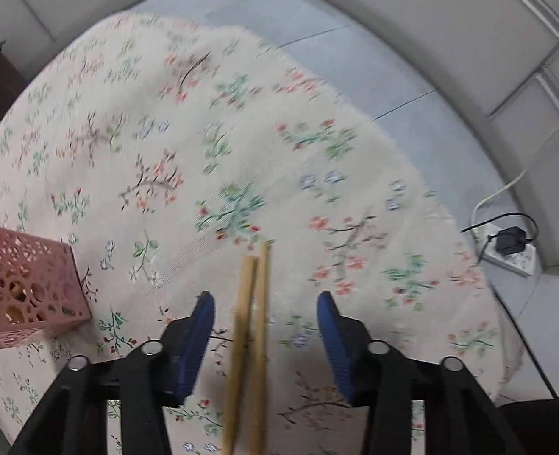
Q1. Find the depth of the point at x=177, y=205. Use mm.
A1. 175 mm.

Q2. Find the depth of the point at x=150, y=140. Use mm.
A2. 187 mm.

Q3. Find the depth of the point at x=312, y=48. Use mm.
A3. 539 mm.

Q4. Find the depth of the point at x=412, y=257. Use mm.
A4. 165 mm.

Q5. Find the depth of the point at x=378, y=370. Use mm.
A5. 66 mm.

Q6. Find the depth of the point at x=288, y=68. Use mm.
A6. 201 mm.

